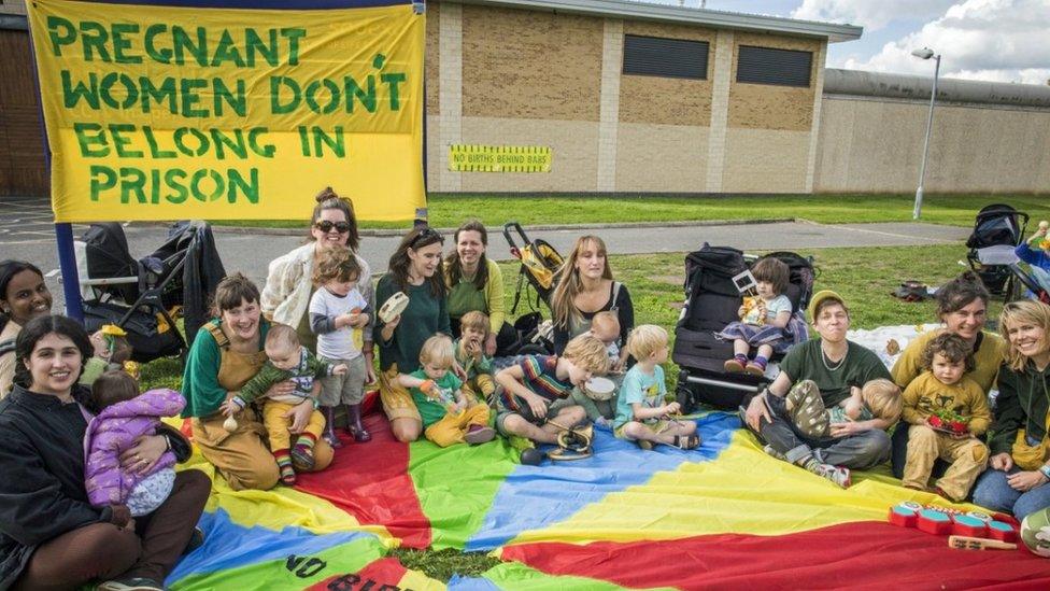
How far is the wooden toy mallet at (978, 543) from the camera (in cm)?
347.5
